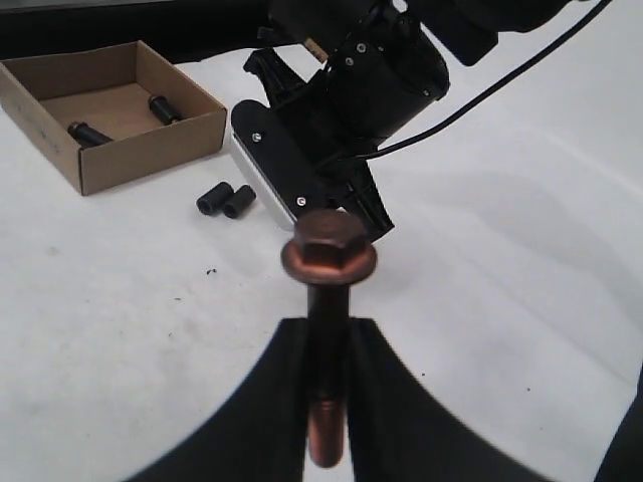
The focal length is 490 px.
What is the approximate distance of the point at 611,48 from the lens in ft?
2.075

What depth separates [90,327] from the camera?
33.5cm

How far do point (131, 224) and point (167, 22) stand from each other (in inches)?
13.84

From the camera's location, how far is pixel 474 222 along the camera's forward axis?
0.531 m

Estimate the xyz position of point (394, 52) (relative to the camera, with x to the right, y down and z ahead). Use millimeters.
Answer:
(39, -91, 272)

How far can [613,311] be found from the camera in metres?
0.480

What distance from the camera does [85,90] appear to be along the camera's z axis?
1.742 feet

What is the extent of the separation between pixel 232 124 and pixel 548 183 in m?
0.491

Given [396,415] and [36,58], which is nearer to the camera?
[396,415]

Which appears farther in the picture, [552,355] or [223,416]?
[552,355]

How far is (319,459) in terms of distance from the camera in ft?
0.407

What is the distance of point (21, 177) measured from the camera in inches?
16.51

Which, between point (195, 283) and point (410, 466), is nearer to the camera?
point (410, 466)

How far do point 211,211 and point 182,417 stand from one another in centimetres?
18.2

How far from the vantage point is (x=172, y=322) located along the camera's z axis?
1.155 feet

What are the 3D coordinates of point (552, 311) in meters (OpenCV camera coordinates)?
(0.211, 0.084, 0.458)

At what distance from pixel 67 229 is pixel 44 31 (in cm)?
28.0

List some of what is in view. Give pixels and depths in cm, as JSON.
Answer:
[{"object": "copper flanged bolt", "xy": [330, 252], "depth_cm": 9.4}]
